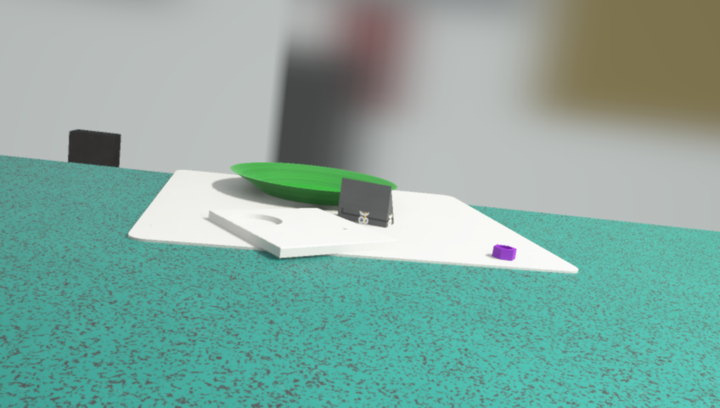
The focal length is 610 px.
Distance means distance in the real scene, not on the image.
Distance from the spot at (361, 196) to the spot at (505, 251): 16.1 centimetres
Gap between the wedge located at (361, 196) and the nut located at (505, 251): 11.7 centimetres
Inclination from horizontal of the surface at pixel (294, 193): 29 degrees
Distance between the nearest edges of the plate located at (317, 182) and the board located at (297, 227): 2.7 centimetres
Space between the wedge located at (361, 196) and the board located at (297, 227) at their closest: 1.7 centimetres
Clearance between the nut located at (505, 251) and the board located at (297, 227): 9.0 centimetres
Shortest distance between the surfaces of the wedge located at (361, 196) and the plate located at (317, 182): 1.5 centimetres
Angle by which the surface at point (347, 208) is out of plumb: 0 degrees
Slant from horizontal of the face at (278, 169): 28 degrees
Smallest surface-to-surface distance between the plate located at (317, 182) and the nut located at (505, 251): 17.2 centimetres
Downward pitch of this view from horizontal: 10 degrees
